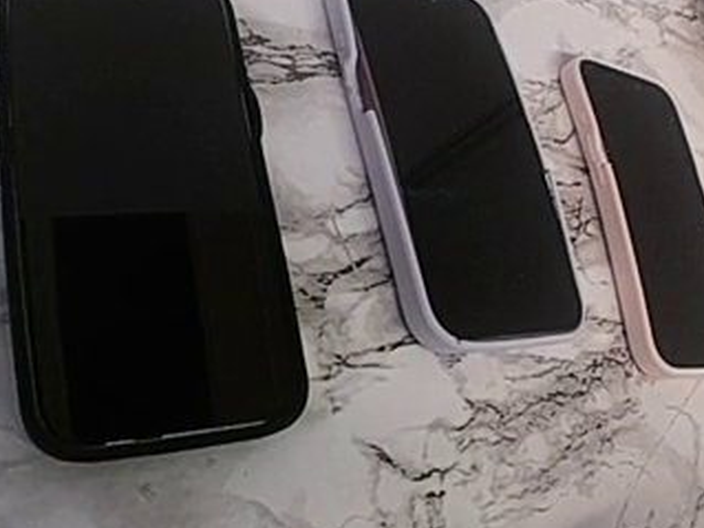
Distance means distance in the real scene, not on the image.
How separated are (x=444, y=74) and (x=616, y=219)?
93mm

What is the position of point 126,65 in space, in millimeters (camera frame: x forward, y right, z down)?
(207, -65, -59)

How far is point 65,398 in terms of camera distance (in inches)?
6.51

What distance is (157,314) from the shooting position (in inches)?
7.27

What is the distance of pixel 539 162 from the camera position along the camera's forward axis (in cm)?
27.6

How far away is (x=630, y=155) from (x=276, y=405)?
0.20 metres

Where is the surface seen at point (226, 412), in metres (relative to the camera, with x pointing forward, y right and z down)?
(0.185, -0.032, 0.037)

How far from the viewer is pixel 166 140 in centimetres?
20.4

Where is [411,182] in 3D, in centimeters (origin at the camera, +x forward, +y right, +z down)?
(24.1, 1.9, -2.7)

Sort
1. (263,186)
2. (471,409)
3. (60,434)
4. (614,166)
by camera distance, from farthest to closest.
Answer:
(614,166) → (471,409) → (263,186) → (60,434)

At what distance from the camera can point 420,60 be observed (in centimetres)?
26.6

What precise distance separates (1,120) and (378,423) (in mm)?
138

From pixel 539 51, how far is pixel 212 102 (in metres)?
0.18

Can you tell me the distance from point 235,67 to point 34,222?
0.08 metres

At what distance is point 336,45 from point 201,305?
4.73 inches

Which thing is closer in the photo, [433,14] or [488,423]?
[488,423]

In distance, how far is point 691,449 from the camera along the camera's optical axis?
284 millimetres

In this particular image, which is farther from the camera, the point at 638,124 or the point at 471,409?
the point at 638,124

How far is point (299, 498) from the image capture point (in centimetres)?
19.5

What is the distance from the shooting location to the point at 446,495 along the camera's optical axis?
0.22 metres

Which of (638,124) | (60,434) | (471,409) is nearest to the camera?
(60,434)

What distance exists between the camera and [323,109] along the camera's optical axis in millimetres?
252

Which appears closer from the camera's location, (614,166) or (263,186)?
(263,186)
